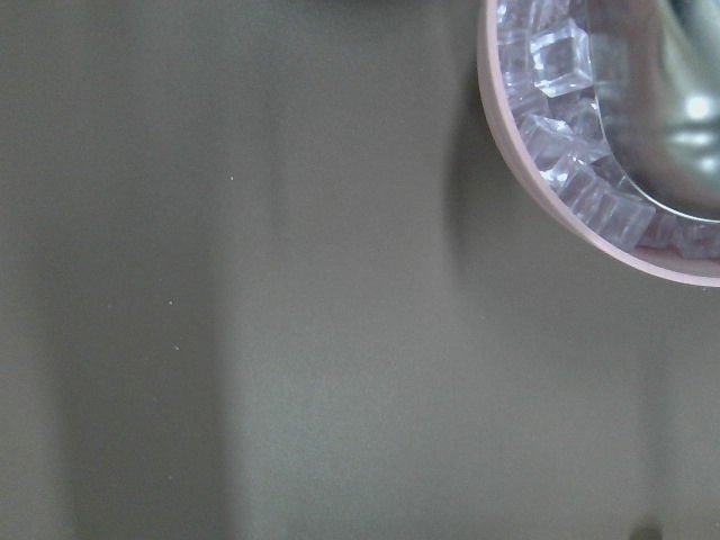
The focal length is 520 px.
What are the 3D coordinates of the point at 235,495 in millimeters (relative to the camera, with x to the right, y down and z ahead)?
(-72, 130, 297)

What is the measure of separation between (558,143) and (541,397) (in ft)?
0.51

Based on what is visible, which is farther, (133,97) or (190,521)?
(190,521)

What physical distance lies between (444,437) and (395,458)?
1.24 inches

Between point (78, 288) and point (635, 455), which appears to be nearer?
point (78, 288)

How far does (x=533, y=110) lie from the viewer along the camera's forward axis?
22.9 centimetres

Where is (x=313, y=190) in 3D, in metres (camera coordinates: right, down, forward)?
(-0.026, -0.042, 0.282)

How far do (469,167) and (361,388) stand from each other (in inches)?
5.45

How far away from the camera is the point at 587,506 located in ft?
1.03

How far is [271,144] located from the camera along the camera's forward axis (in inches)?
10.93

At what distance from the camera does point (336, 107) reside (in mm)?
278

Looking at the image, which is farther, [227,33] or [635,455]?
[635,455]

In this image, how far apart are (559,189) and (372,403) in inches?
6.09

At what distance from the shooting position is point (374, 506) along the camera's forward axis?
0.999ft

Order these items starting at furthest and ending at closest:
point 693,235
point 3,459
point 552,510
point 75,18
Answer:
point 552,510
point 3,459
point 75,18
point 693,235

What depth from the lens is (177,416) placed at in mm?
290

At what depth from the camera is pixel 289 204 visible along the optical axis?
282 millimetres

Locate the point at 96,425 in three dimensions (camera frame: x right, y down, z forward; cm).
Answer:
(-14.6, 8.7, 28.7)

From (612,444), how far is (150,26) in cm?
35.0

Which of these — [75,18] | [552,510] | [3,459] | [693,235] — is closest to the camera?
[693,235]

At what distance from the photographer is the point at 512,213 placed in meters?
0.29

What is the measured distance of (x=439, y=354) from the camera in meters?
0.30

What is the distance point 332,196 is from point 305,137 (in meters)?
0.03
